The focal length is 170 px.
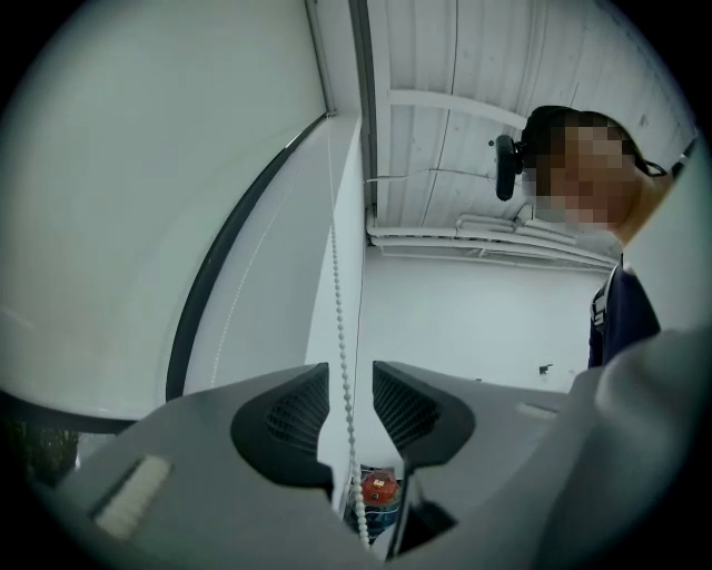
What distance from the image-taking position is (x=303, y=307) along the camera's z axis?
0.239 metres

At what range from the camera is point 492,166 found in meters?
1.184

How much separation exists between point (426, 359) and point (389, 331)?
48.0 cm

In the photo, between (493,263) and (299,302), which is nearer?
(299,302)

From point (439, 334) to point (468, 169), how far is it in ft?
5.706

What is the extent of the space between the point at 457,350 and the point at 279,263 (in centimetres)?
194.0

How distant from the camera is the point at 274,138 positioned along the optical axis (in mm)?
418

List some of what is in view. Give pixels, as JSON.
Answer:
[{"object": "chain", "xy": [337, 291]}]

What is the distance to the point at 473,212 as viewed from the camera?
1718mm

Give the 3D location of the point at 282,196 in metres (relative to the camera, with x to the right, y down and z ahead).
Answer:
(-0.179, -0.222, 0.390)

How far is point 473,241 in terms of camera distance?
67.92 inches

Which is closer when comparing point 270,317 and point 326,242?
point 270,317

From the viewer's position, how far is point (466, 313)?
171.3 cm

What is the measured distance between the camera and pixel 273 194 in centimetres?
40.2

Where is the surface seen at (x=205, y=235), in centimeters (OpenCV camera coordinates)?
(-29.6, -9.5, 27.1)

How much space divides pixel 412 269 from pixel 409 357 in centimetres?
104.7

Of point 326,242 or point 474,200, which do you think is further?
point 474,200

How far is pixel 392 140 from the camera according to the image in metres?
1.197
